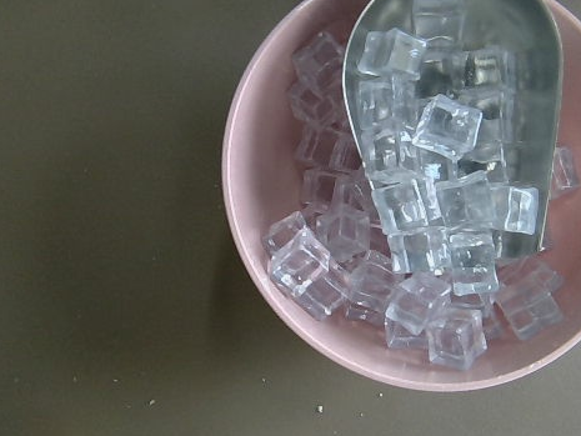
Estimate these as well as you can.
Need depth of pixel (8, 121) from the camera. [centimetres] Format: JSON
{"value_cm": 35.4}
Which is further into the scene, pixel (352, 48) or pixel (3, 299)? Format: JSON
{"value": "pixel (3, 299)"}
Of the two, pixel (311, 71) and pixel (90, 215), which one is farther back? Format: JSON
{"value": "pixel (90, 215)"}
